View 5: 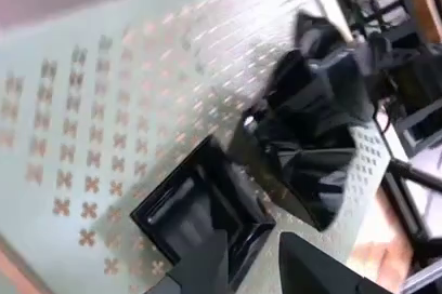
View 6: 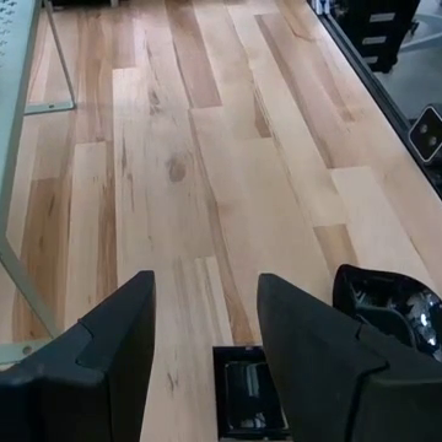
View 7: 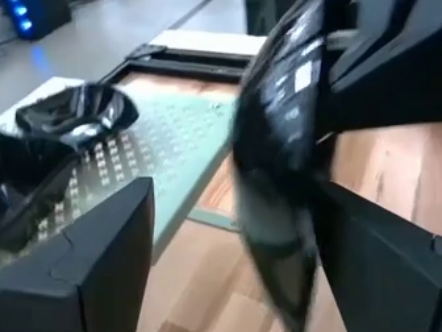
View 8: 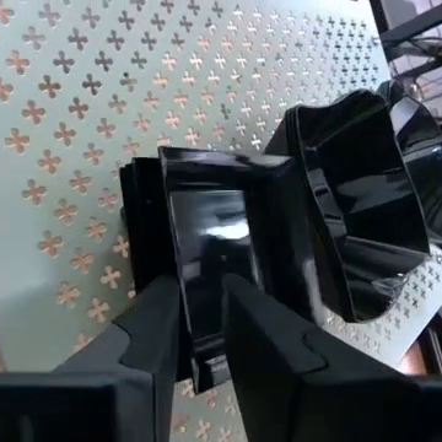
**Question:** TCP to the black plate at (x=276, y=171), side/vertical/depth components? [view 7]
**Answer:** It needs 0.007 meters to the right, 0.012 meters up and 0.007 meters back.

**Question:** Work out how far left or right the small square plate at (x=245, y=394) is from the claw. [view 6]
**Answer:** Probably 0.037 meters to the right.

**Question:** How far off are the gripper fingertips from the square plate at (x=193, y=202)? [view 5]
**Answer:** I estimate 0.063 meters.

